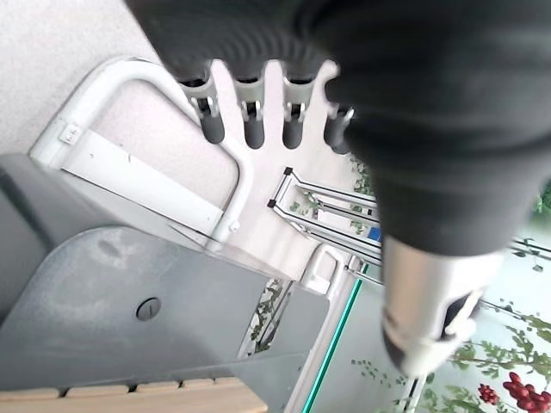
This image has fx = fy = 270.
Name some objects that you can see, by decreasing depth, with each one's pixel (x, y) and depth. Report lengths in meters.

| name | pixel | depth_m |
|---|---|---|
| green leafy plant | [310, 204] | 1.345 |
| metal frame rack | [368, 250] | 1.182 |
| green leafy plant | [265, 309] | 0.454 |

